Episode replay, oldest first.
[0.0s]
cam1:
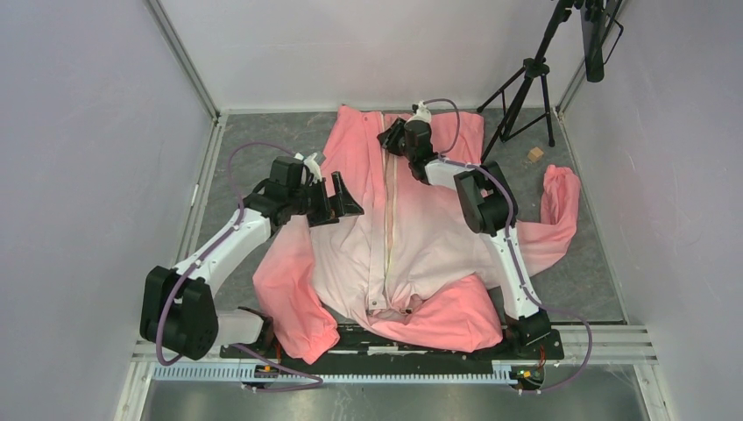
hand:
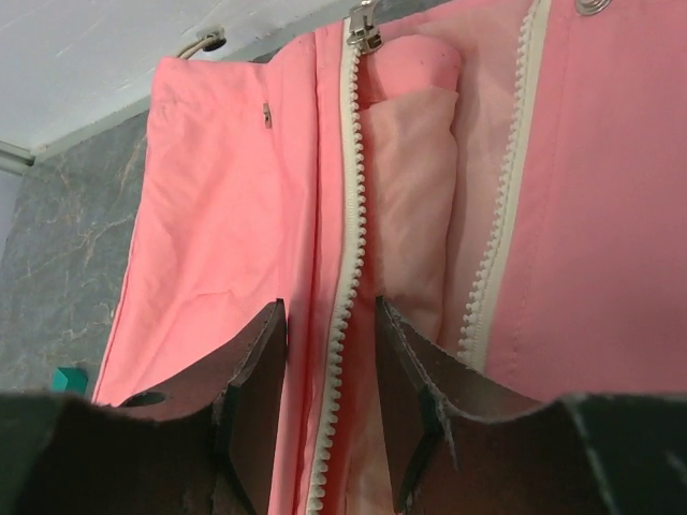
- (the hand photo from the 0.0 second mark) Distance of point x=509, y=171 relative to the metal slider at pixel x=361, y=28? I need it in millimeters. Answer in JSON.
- {"estimate_mm": 73}
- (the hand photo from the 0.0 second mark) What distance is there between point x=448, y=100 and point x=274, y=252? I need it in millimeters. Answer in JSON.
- {"estimate_mm": 94}
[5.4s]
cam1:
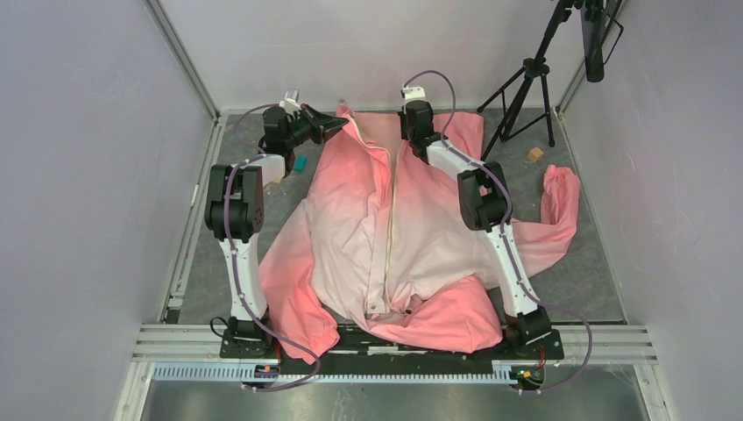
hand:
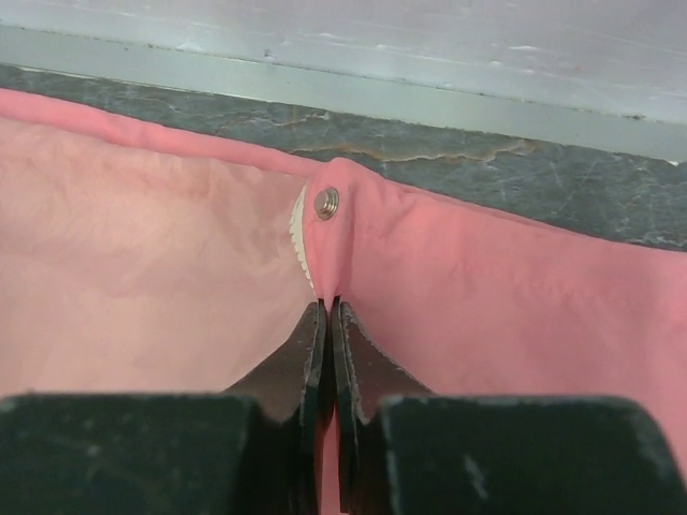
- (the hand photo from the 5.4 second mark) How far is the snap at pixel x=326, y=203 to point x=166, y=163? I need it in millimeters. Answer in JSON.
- {"estimate_mm": 62}
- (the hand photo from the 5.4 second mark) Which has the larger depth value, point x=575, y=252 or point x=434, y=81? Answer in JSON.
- {"estimate": "point x=434, y=81"}
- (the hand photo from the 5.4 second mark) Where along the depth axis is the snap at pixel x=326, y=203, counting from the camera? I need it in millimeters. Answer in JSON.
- {"estimate_mm": 158}
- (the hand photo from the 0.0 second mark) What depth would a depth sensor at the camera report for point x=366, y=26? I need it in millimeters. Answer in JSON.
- {"estimate_mm": 162}
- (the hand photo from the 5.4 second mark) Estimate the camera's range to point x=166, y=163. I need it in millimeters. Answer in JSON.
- {"estimate_mm": 169}
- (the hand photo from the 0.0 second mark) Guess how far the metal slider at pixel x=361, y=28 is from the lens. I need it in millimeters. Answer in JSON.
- {"estimate_mm": 161}
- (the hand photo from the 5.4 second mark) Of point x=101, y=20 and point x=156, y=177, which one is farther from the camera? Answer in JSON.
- {"estimate": "point x=101, y=20"}
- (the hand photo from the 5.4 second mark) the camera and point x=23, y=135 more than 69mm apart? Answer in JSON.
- {"estimate": true}
